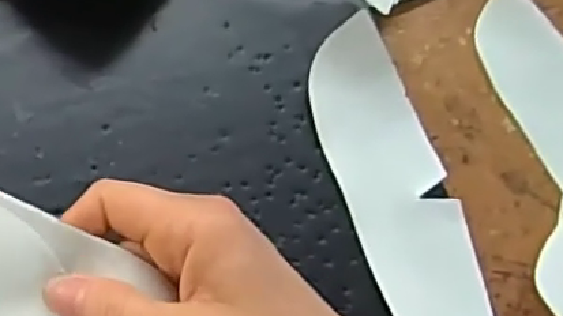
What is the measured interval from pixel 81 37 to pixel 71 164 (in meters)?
0.08

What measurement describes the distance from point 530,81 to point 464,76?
41 mm

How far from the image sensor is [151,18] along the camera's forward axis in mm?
439

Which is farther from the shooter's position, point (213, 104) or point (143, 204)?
point (213, 104)

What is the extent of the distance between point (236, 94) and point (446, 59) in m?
0.13

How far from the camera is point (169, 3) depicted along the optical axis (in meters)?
0.44

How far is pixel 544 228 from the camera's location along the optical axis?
1.474ft

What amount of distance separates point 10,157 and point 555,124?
311 millimetres

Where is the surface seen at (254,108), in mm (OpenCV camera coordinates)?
(-16, -28, 428)

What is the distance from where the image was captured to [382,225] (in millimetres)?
417

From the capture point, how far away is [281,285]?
27.3 cm

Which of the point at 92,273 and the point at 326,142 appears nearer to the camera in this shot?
the point at 92,273

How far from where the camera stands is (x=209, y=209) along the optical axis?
0.28 metres

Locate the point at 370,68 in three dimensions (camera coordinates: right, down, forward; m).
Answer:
(0.046, -0.049, 0.430)

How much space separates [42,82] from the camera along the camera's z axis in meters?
0.41

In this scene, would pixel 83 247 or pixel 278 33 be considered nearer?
pixel 83 247

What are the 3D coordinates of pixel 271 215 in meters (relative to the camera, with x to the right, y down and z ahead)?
(-0.006, 0.030, 0.410)

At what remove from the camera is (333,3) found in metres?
0.46

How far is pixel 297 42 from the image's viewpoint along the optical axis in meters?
0.44

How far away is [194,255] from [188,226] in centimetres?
1.0

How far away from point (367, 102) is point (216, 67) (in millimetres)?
84
